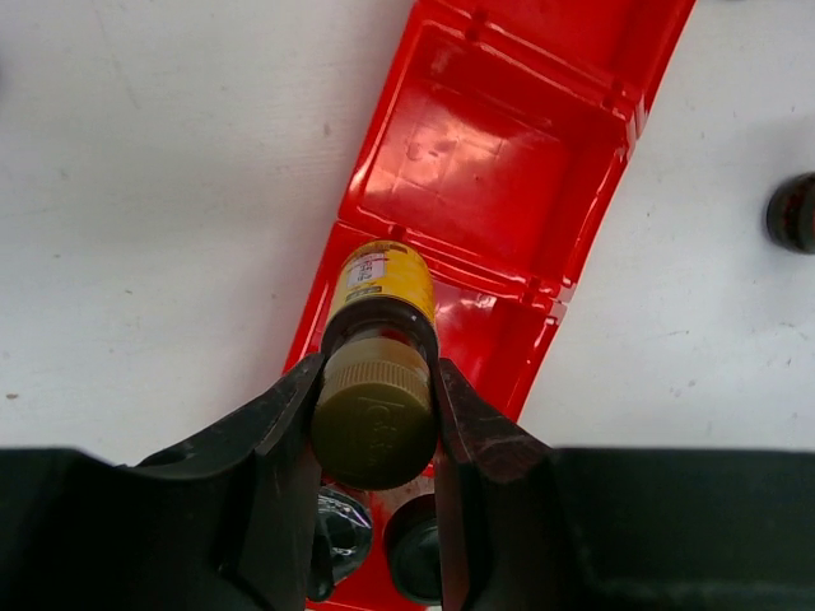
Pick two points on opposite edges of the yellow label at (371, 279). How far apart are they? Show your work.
Actual size ~ 3.2 cm
Endpoints: (339, 278), (431, 282)
Size in the image = sqrt((431 - 339)**2 + (282 - 278)**2) = 92 px
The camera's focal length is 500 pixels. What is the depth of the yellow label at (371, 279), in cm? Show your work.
Distance from the camera = focal length * actual size / size in the image = 500 * 3.2 / 92 = 17.4 cm
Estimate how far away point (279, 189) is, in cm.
33.6
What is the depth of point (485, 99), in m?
0.337
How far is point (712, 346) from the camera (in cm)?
42.9
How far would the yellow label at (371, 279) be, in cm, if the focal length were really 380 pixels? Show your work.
Distance from the camera = focal length * actual size / size in the image = 380 * 3.2 / 92 = 13.2 cm
